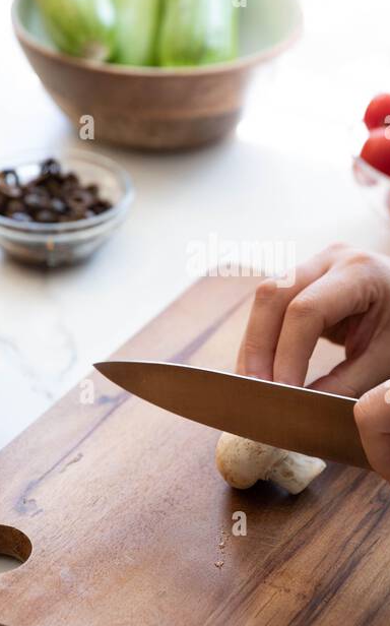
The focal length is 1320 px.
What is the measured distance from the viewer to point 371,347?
94 centimetres

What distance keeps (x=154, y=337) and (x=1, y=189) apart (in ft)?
0.73

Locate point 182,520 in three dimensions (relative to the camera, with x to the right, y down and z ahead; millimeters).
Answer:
(-8, 135, 861)

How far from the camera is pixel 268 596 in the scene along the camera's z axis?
0.81m

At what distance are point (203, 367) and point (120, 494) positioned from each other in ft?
0.46

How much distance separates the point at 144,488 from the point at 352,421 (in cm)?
16

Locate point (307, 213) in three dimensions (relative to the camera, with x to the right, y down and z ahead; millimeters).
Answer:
(106, -93, 1244)

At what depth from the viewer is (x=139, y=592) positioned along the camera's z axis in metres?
0.81

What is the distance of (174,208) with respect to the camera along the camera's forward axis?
4.10 feet

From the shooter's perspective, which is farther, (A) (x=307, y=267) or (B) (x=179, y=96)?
(B) (x=179, y=96)

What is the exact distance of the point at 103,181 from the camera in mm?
1204

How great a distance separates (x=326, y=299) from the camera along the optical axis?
0.90 m

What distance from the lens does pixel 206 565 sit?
0.83 m

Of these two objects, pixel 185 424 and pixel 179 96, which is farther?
pixel 179 96

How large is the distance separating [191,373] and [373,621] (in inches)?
7.8

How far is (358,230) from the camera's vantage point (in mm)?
1217

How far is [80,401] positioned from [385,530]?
24 centimetres

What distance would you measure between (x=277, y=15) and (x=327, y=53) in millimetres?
151

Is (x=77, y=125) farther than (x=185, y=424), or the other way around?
(x=77, y=125)

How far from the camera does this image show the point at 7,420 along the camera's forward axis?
3.24 feet

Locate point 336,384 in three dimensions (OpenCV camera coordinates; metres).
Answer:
(0.10, 0.05, 0.93)
